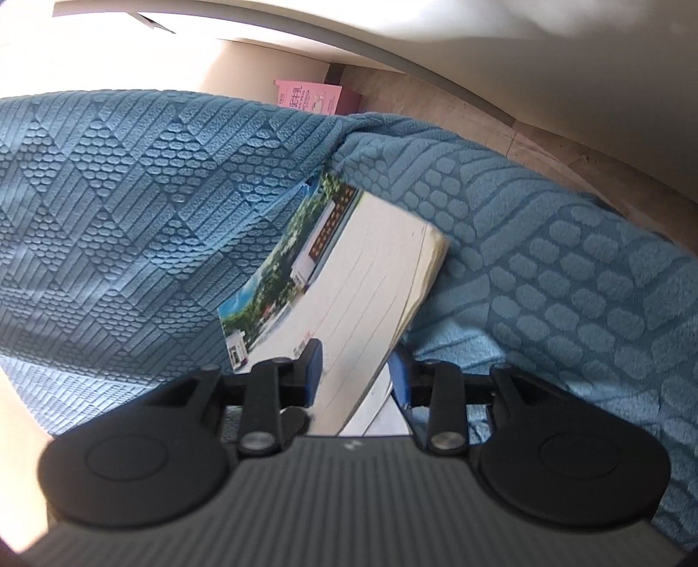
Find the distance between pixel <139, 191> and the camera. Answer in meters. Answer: Roughly 0.219 m.
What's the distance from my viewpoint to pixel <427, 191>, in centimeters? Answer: Roughly 13.6 cm.
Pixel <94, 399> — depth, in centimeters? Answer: Roughly 33.6 cm.
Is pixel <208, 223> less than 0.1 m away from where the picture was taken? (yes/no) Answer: No.
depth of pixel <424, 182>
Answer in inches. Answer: Roughly 5.5 in.
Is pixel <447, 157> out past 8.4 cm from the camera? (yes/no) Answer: Yes.
